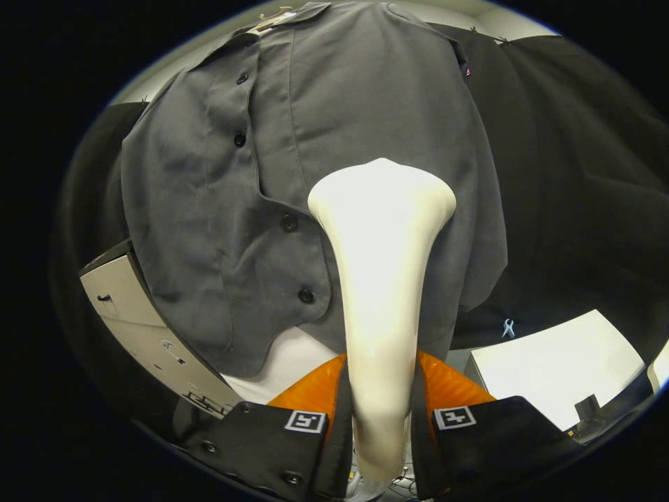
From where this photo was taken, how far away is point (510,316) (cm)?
about 85.8 cm
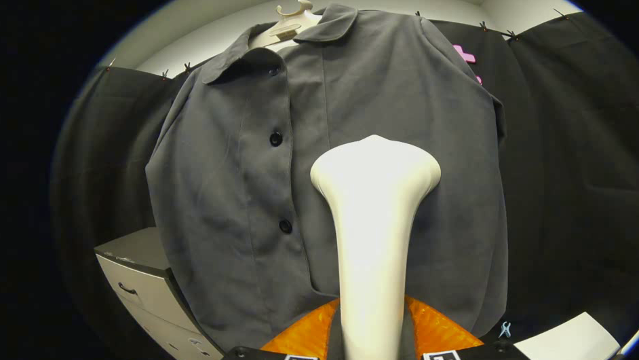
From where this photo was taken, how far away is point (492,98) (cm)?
about 15.3 cm
